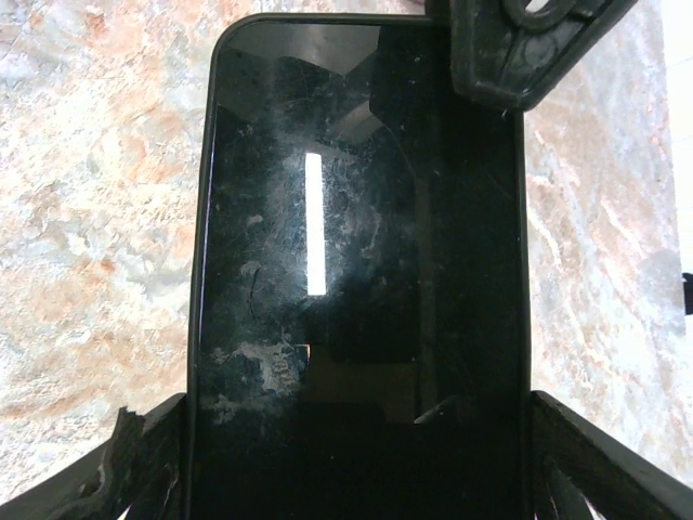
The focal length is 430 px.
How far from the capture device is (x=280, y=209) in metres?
0.09

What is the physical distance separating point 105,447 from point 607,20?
0.340 feet

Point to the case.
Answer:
(201, 217)

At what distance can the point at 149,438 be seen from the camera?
7.4cm

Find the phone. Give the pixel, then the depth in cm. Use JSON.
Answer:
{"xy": [356, 217], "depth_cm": 9.1}

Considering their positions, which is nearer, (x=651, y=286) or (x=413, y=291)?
(x=413, y=291)

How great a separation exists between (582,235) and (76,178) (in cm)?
32.0

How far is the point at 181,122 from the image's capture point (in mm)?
173

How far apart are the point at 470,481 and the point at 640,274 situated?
35.5 cm

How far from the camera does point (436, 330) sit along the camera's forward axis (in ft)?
0.29

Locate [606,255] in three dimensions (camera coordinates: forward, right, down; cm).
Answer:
(33.4, 20.3, -0.4)

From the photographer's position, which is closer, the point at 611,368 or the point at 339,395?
the point at 339,395

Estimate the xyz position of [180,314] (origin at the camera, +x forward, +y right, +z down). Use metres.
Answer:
(0.167, -0.067, 0.021)

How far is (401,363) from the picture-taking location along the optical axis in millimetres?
88

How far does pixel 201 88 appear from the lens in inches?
7.02

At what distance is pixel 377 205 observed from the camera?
9.1 cm

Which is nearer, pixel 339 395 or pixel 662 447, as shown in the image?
pixel 339 395

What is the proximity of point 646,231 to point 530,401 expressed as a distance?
363mm

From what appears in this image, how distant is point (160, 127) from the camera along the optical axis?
168 millimetres
